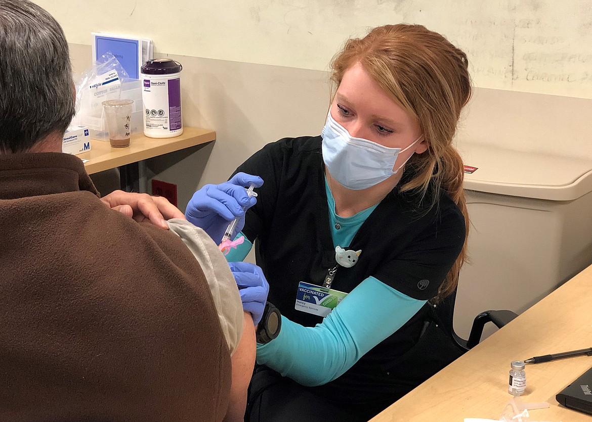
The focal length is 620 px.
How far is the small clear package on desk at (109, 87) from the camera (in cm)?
232.4
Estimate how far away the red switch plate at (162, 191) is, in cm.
278.6
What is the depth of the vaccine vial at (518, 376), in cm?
101.0
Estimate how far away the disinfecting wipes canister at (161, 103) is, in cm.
235.2
